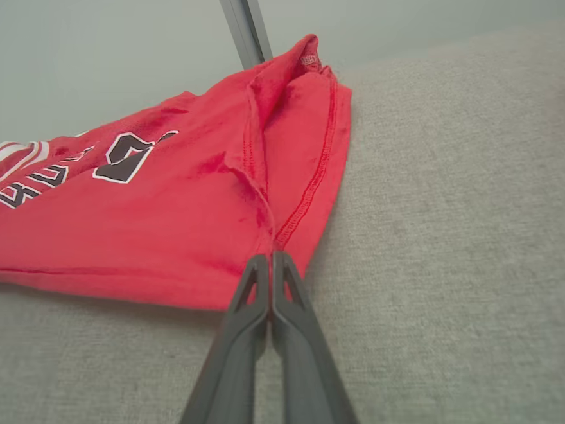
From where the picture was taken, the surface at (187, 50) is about 64 cm away.
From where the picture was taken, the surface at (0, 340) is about 17 cm away.
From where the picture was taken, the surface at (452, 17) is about 58 cm away.
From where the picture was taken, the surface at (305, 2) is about 58 cm away.
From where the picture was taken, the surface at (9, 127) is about 77 cm away.
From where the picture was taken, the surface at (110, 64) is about 66 cm away.
